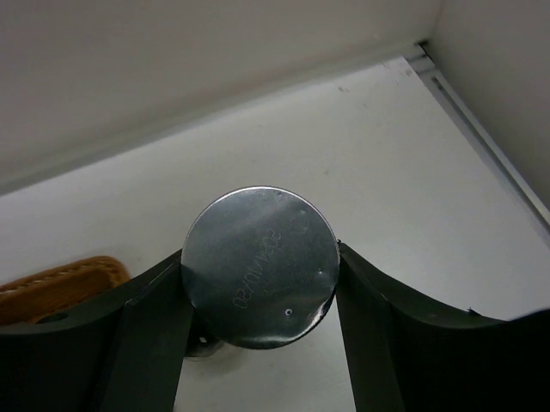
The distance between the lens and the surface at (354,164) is 44 cm.
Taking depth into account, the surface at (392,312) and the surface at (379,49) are 53 cm apart.
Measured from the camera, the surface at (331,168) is 44 cm away.
